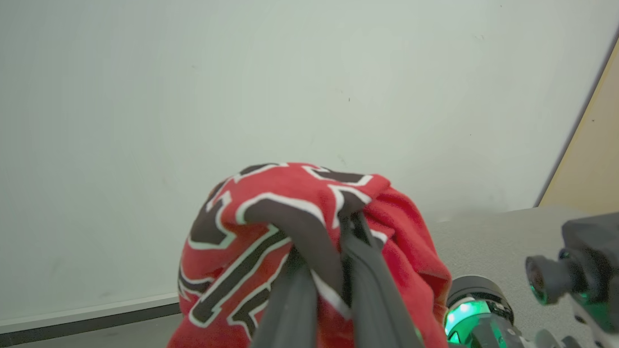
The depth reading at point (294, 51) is 60.0 cm.
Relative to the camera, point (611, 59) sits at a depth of 114.4 cm.
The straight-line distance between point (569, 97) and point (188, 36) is 158.4 cm.
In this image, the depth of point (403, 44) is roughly 70.4 cm.
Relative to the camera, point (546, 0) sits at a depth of 86.8 cm.
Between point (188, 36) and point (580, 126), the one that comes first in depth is point (188, 36).
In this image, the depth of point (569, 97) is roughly 117.1 cm.
